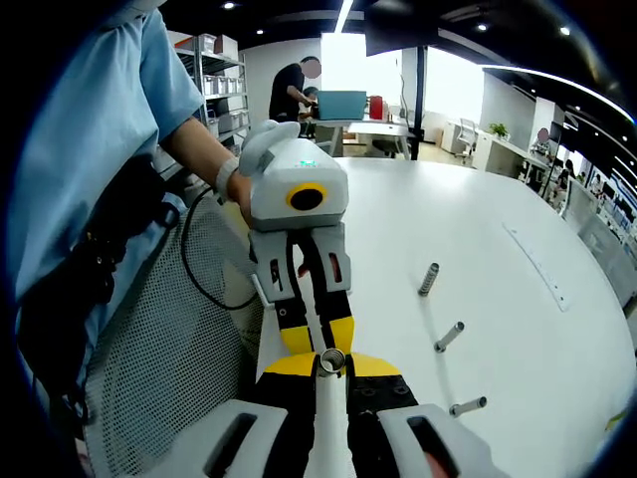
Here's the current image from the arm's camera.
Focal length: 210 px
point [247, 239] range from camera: 32 centimeters.
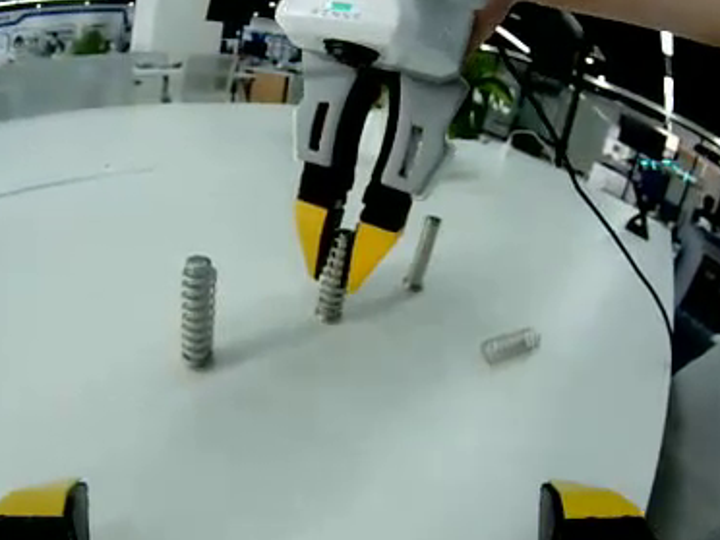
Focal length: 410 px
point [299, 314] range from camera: 25 centimeters.
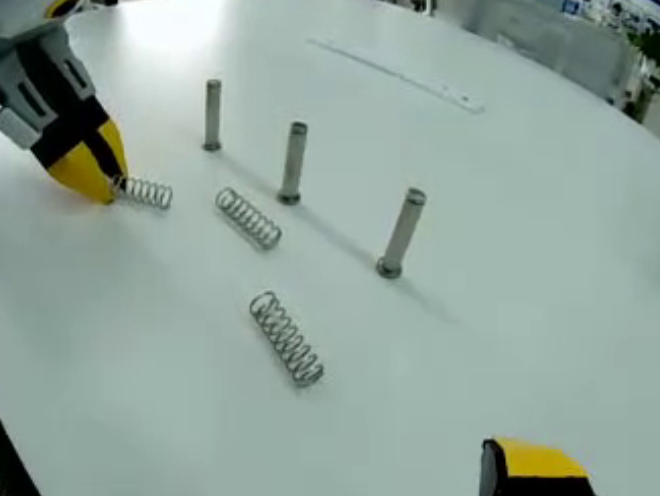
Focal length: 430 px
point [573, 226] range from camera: 37 centimeters.
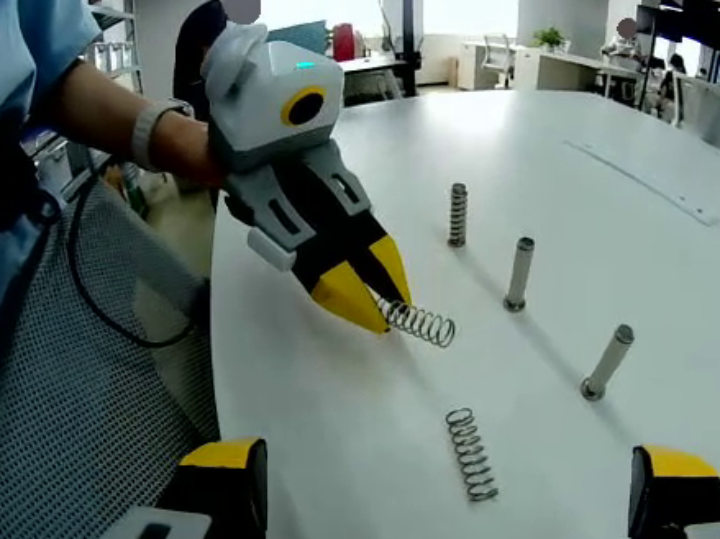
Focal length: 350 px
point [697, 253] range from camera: 25 centimeters.
